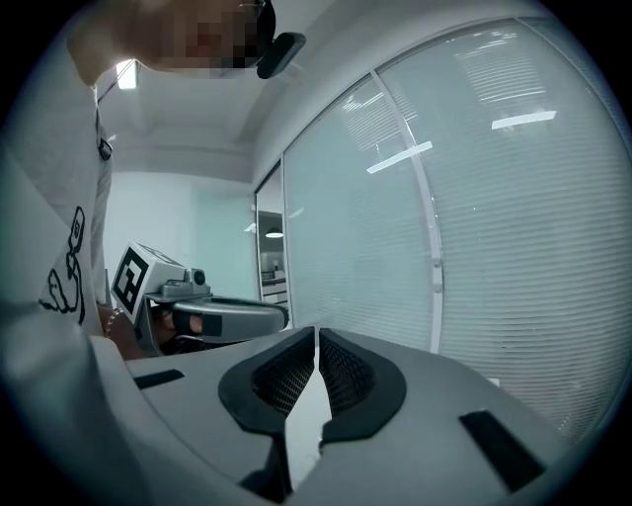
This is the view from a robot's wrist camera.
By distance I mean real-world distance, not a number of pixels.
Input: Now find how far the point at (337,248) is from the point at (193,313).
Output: ~79.3 cm.
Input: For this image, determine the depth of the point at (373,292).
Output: ~68.2 cm.
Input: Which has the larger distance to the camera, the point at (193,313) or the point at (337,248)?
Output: The point at (337,248).
